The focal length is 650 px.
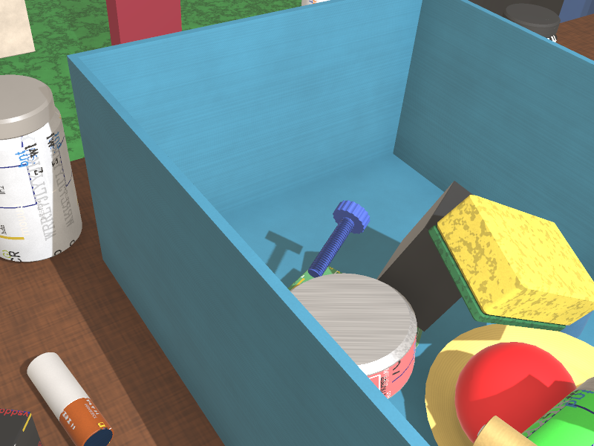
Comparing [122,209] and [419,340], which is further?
[419,340]

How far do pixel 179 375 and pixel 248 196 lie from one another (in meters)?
0.18

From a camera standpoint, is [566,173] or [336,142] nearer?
[566,173]

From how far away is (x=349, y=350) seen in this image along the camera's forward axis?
1.159 feet

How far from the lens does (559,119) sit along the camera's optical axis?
0.47 metres

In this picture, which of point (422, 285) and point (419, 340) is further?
point (419, 340)

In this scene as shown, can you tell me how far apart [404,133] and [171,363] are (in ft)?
1.03

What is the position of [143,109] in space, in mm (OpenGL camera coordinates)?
(-104, 77, -439)

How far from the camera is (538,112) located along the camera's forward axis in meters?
0.48

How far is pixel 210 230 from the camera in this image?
289 millimetres

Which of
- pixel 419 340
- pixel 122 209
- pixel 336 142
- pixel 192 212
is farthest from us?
pixel 336 142

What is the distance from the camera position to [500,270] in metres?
0.33

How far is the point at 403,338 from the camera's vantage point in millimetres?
358

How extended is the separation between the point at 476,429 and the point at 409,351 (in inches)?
2.25

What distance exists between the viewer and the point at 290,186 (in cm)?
57.3

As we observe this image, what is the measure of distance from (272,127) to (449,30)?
0.16m

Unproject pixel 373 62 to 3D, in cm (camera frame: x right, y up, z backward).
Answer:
(6.5, 13.5, -54.5)

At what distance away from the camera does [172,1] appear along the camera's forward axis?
1.91 meters

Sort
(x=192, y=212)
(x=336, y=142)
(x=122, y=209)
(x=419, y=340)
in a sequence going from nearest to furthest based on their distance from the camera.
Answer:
1. (x=192, y=212)
2. (x=122, y=209)
3. (x=419, y=340)
4. (x=336, y=142)

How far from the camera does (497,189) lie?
537mm

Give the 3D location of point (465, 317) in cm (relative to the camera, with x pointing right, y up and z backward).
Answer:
(12.4, -6.9, -47.6)

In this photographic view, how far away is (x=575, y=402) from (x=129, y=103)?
319mm

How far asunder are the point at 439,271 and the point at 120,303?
8.99 inches
